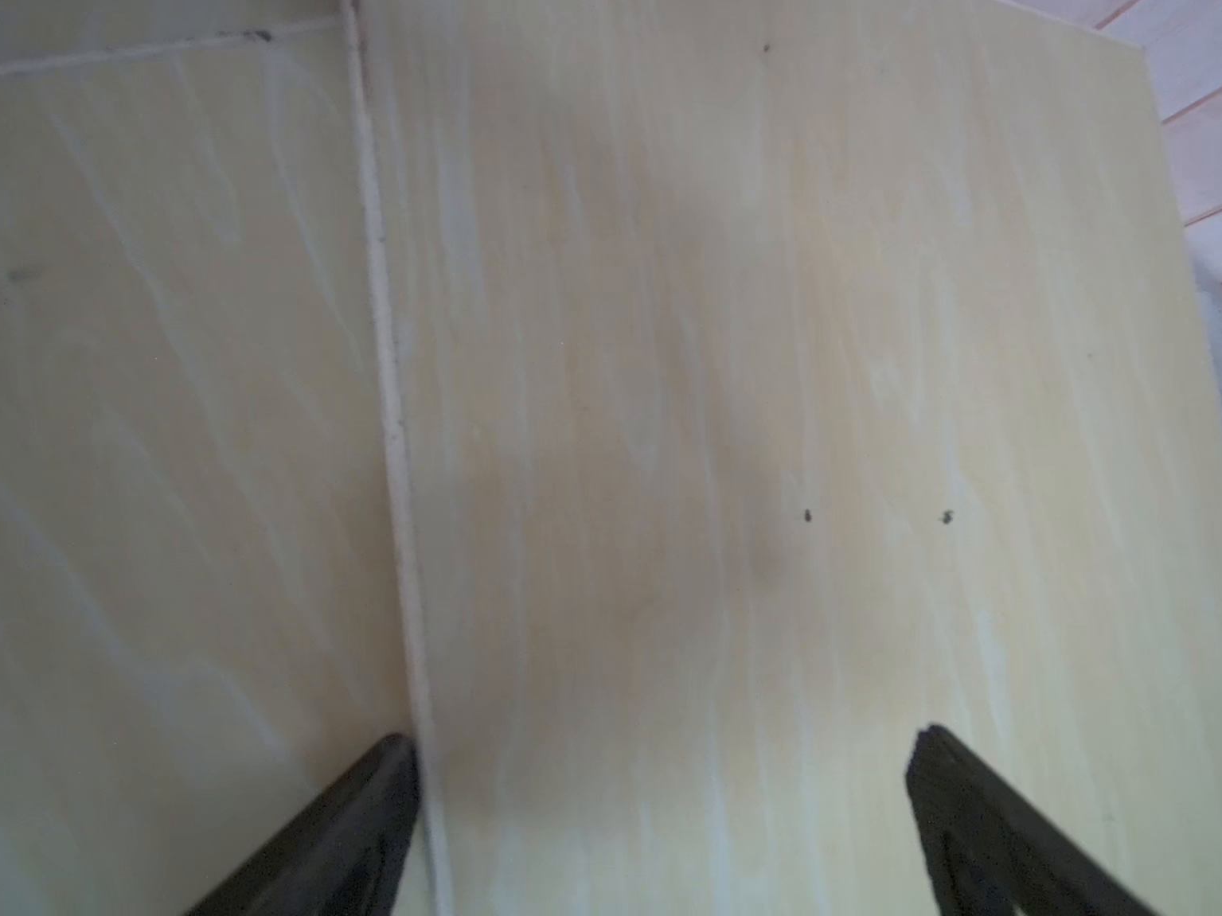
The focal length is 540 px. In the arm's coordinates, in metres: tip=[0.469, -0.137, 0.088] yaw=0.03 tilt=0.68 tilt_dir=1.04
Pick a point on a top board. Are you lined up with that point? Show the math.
Top board: at (825, 480)
Spot straight below the gripper: (624, 708)
Offset right in the picture ≈ 0.055 m
Offset up in the picture ≈ 0.047 m
Picture right, in the arm's axes = (cos(yaw), sin(yaw)) = (cos(0.03), sin(0.03)) = (1.000, 0.030)
Picture up, in the arm's axes = (-sin(yaw), cos(yaw)) = (-0.030, 1.000)
Move = offset right × picture right + offset up × picture up = 0.055 × (1.000, 0.030) + 0.047 × (-0.030, 1.000) = (0.054, 0.049) m
Goal = tip + move = (0.469, -0.137) + (0.054, 0.049) = (0.523, -0.088) m
Distance to move = √(0.054² + 0.049²) = 0.073 m
Lined up (within 0.02 m)? 0.073 ≥ 0.02, so no
